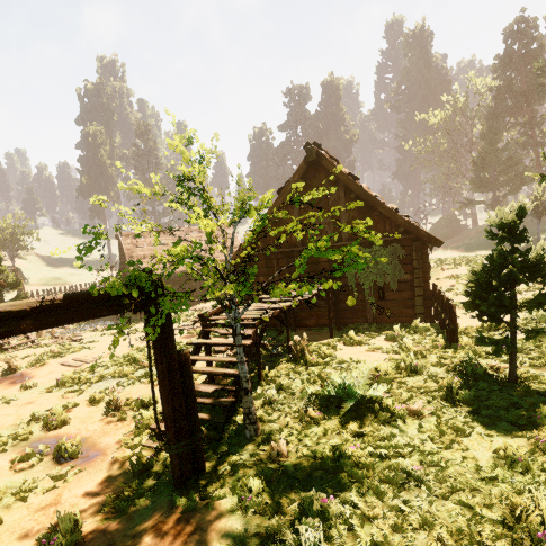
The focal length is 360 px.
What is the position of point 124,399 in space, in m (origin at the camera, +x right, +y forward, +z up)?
(-4.28, 9.74, -3.63)

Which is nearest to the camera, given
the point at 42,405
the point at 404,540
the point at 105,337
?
the point at 404,540

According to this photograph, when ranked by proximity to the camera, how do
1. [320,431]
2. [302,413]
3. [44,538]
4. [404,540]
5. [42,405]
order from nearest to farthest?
[404,540] < [44,538] < [320,431] < [302,413] < [42,405]

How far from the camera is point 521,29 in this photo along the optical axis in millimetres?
47367

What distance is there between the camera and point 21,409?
377 inches

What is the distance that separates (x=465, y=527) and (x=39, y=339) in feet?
76.3

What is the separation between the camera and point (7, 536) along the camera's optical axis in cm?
492

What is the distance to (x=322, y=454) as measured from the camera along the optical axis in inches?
225

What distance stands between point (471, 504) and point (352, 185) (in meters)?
12.8

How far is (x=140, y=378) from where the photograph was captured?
11006mm

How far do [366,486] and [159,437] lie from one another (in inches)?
171

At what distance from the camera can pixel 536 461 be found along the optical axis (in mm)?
5353

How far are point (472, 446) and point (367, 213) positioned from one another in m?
11.6

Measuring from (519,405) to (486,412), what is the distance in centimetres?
73

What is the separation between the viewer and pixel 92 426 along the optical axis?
27.5 ft

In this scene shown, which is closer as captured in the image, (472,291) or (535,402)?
(535,402)

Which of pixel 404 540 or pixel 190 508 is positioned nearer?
pixel 404 540

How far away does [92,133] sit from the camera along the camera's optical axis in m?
76.3

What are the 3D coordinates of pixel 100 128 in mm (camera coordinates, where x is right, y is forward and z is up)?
(-38217, 78805, 31583)

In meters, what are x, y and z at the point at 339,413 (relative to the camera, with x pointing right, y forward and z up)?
(1.25, 6.88, -2.72)

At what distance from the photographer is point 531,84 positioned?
4551cm

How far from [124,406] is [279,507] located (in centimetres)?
603

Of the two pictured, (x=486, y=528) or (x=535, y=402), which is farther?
(x=535, y=402)
